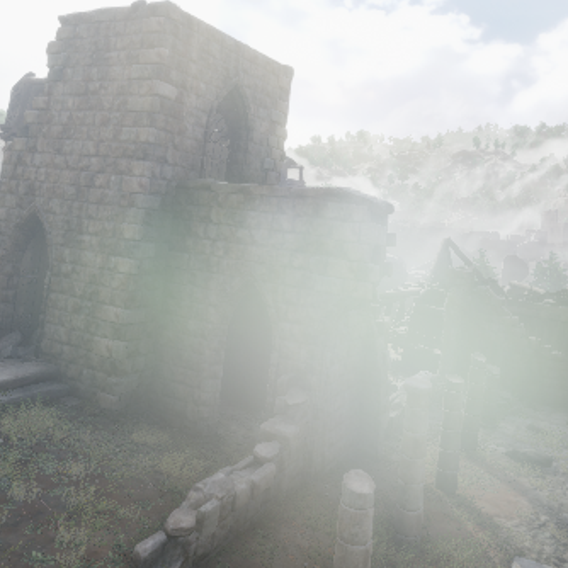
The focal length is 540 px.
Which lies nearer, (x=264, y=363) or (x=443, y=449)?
(x=443, y=449)

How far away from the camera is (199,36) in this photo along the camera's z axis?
48.2 feet

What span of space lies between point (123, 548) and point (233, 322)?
8.70m

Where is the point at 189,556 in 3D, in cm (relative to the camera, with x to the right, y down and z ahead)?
(-137, 416, 990)

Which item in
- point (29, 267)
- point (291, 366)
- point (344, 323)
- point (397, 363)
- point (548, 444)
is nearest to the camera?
point (291, 366)

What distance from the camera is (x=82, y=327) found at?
15.5 meters

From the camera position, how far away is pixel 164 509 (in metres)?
11.4

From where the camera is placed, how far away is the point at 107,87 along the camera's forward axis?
48.7 ft

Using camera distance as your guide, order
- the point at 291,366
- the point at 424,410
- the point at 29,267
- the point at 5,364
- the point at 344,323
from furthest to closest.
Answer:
1. the point at 29,267
2. the point at 5,364
3. the point at 344,323
4. the point at 291,366
5. the point at 424,410

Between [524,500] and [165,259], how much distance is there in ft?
38.7

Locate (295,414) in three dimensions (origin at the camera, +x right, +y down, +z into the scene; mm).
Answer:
(347, 2743, 12890)

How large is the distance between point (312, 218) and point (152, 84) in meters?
5.56

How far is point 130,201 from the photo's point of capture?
14.5 m

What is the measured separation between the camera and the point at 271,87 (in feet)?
58.0

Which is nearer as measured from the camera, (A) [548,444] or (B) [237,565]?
(B) [237,565]

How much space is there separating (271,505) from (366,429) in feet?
15.0

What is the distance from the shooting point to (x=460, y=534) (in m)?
11.9

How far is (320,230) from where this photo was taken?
1271 cm

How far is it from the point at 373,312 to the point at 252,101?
301 inches

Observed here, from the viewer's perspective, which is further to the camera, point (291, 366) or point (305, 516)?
point (291, 366)

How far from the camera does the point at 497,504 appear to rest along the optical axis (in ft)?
49.5

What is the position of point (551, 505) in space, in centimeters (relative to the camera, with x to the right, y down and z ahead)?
(745, 599, 1546)

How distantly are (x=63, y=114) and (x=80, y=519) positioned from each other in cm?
1051
